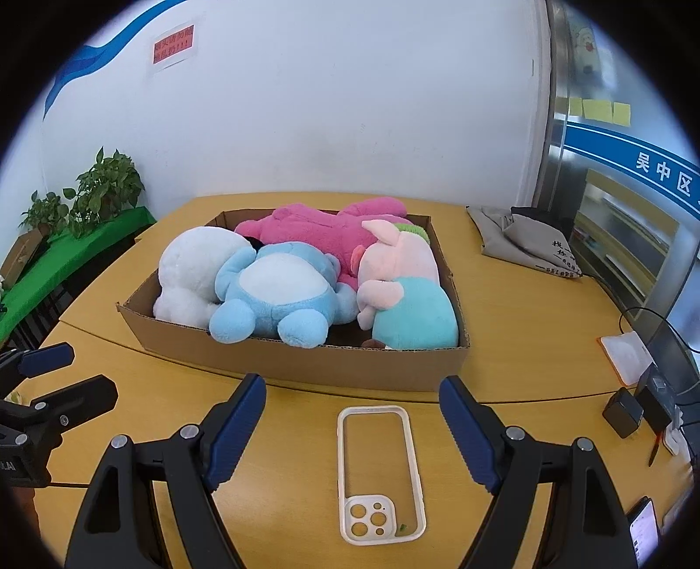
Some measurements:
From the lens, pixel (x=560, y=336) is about 14.4 in away.
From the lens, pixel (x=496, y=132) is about 27.2 in away.
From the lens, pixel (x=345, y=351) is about 9.7 in away.
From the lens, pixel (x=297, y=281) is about 10.6 in away.
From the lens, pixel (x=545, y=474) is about 2.2 in away.
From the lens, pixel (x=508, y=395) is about 11.2 in away.
